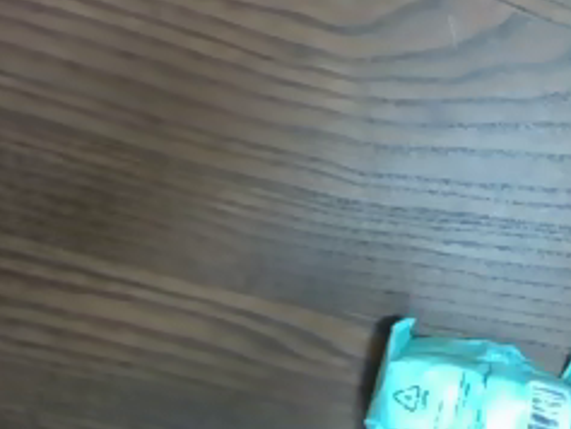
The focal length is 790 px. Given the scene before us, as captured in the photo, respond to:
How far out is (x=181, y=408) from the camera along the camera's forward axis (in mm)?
284

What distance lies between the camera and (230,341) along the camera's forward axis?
0.928 ft

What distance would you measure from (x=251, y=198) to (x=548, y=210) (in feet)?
0.350

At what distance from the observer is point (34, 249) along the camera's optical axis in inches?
11.23

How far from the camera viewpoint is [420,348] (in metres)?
0.267

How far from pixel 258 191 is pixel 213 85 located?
0.039 metres

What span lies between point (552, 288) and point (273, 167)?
11.0 centimetres

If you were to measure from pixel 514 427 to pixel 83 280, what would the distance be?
15.5 cm

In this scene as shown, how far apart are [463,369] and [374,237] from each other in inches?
2.24

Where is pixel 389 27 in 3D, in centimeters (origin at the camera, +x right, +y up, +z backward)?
(3.7, 6.6, -28.0)

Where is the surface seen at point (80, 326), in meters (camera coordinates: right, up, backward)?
(-0.068, -0.039, -0.285)

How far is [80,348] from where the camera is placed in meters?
0.285

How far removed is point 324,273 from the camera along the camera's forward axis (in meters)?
0.281

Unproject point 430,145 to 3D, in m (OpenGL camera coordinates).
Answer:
(0.052, 0.025, -0.279)

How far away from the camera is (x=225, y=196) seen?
28.2 cm

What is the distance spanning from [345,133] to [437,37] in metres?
0.048

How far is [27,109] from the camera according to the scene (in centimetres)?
28.5

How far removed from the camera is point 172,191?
28.3 centimetres
